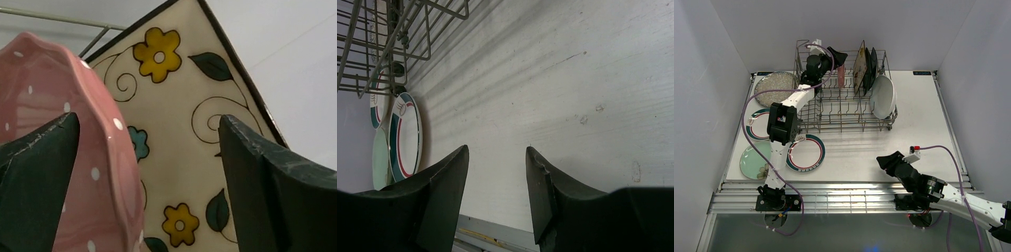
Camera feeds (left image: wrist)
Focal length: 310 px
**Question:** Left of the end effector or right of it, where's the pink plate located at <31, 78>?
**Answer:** Left

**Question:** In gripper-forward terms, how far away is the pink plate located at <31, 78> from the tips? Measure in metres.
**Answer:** About 0.046 m

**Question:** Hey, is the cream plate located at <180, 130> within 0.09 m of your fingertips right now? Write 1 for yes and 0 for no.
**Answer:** 0

